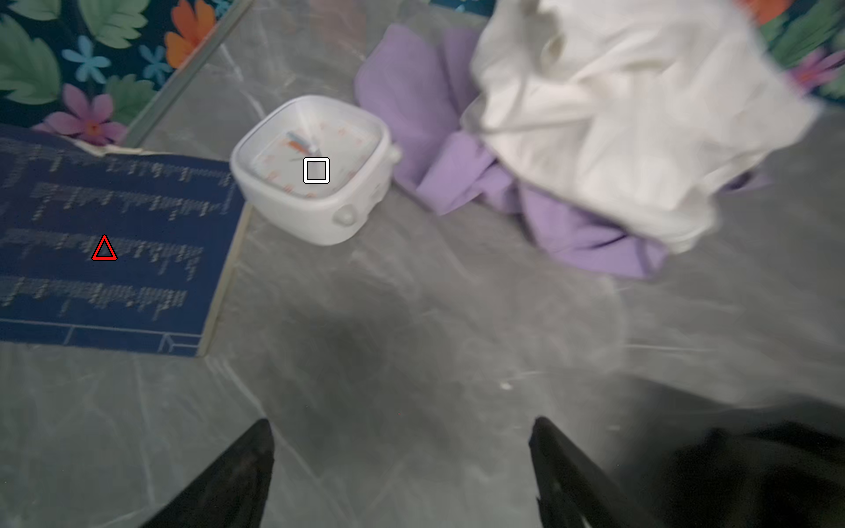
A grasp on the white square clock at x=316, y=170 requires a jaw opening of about 10.2 cm.
